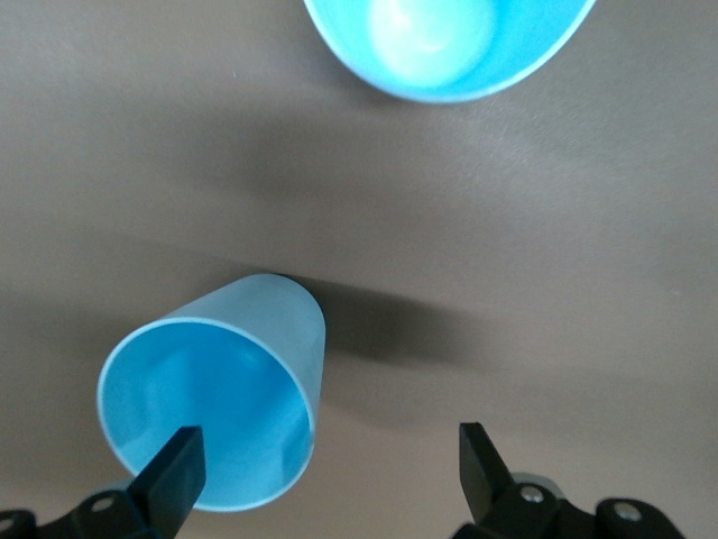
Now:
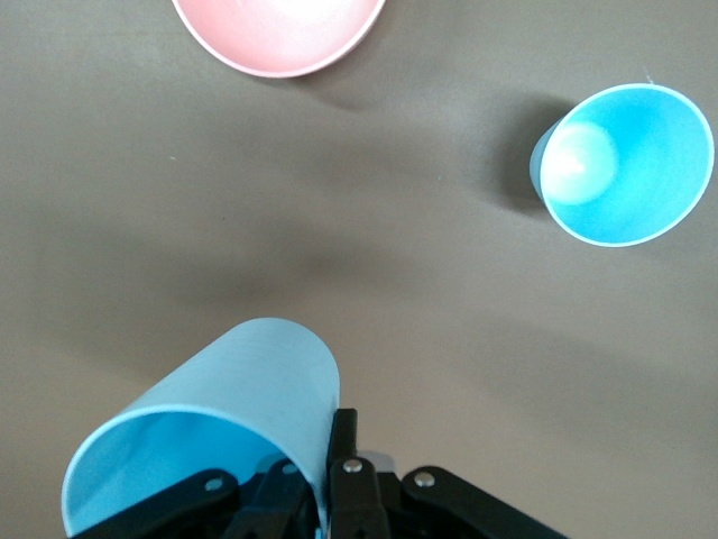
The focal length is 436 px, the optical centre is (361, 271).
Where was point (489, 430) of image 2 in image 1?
[378, 448]
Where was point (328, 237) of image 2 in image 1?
[90, 194]
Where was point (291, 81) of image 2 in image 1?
out of view
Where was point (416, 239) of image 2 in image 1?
[216, 179]
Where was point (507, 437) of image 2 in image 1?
[405, 454]
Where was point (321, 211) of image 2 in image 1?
[70, 155]
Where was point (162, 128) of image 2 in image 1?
out of view
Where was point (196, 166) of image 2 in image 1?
out of view
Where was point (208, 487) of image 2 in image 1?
on the gripper
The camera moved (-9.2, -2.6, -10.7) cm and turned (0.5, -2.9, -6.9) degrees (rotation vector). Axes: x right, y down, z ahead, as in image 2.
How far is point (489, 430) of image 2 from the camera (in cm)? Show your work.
Match in image 1: (378, 448)
Lens distortion: small
Without the rotation = (378, 448) rotated by (-0.5, 2.9, 6.9) degrees = (378, 455)
Disparity in x = 378 − 489 = -111 px
Pixels from centre = 378 − 361 = 17 px
Depth = (focal length × move right − pixels from centre × move ahead) / disparity = (436 × (-9.2) − 17 × (-10.7)) / (-111) = (-4011.2 − (-181.9)) / (-111) = -3829.3 / (-111) = 34.5 cm
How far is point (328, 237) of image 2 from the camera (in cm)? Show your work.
Match in image 1: (90, 194)
Lens distortion: small
Without the rotation = (90, 194) rotated by (-0.5, 2.9, 6.9) degrees = (131, 170)
Disparity in x = 131 − 328 = -197 px
Pixels from centre = 131 − 361 = -230 px
Depth = (focal length × move right − pixels from centre × move ahead) / disparity = (436 × (-9.2) − (-230) × (-10.7)) / (-197) = (-4011.2 − 2461) / (-197) = -6472.2 / (-197) = 32.9 cm
